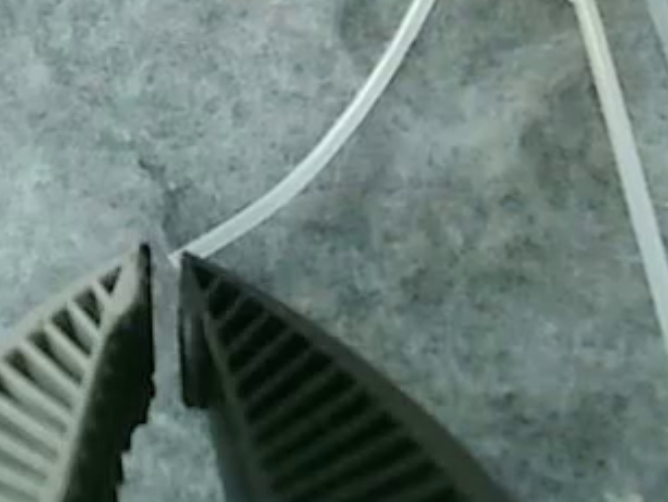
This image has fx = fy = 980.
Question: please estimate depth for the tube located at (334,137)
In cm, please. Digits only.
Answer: 15.4

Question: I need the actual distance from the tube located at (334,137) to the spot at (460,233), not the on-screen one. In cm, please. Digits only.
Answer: 2.4

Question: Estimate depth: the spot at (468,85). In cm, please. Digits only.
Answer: 15.6

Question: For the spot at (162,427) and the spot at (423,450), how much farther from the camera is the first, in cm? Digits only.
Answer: 5.0

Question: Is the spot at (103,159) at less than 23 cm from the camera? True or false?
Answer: True.

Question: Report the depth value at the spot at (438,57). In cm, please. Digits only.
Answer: 15.6

